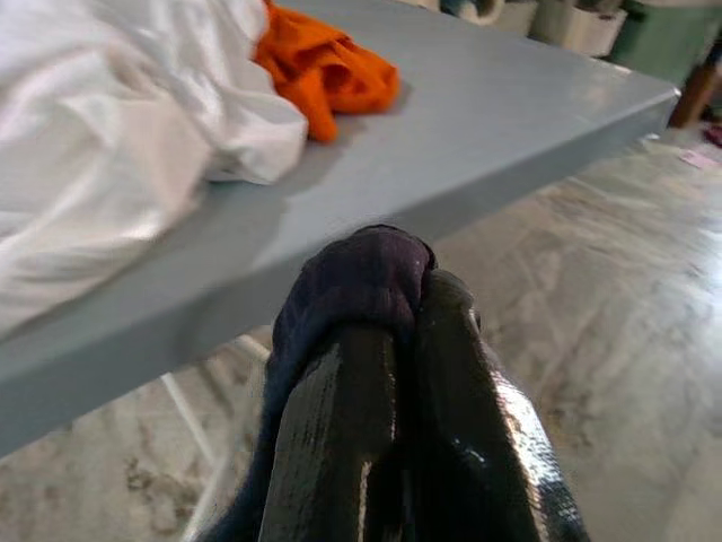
Query: I want to know how far the spot at (421, 261) is from the camera. Answer in inches. Digits only.
Result: 3.3
Query: How far is the spot at (209, 84) from me, looking through this camera? Answer in inches. Digits only.
Result: 9.7
Query: i need the depth for the spot at (146, 358)
Answer in inches. Digits only.
Result: 8.0
Query: If I'm looking through this camera, how far away is the spot at (56, 175)? Answer in inches. Digits only.
Result: 7.3
Query: Depth-wise, which is further back, the spot at (112, 88) or the spot at (135, 35)?
Result: spot at (135, 35)
Query: Range to the spot at (146, 281)? Answer in inches. Digits only.
Result: 8.1
